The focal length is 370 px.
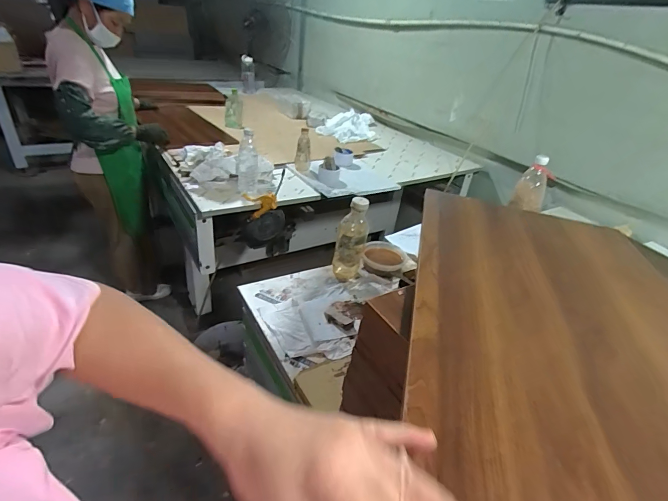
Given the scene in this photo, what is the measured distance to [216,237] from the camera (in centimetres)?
142.4

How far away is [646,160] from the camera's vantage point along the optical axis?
1443 millimetres

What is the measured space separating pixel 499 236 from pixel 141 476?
1.409 m

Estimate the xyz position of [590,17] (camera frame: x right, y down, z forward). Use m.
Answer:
(0.934, -0.848, 1.357)

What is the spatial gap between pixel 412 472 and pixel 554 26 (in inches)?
69.25

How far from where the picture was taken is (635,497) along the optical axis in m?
0.263

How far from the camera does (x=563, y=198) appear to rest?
1.559m

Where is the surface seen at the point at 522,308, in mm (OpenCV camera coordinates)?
(226, 70, 446)

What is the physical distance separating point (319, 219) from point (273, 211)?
2.278ft

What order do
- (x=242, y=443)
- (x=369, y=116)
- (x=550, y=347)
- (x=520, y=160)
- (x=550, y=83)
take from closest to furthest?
(x=242, y=443) → (x=550, y=347) → (x=550, y=83) → (x=520, y=160) → (x=369, y=116)

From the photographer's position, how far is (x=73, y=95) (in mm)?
1253

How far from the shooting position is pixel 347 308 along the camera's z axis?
2.833ft

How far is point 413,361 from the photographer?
34.8 centimetres

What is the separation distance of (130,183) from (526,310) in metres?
1.579

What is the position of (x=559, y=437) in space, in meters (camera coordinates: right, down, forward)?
(0.179, 0.149, 0.296)

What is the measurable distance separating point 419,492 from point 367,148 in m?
1.811

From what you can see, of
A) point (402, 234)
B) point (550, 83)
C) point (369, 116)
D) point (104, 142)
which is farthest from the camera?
point (369, 116)

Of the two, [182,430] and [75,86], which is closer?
[75,86]

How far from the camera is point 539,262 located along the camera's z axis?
546 mm

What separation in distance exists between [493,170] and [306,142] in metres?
0.983

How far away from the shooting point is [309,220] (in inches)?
77.88

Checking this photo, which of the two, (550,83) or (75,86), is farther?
(550,83)

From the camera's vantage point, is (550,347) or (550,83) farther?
(550,83)
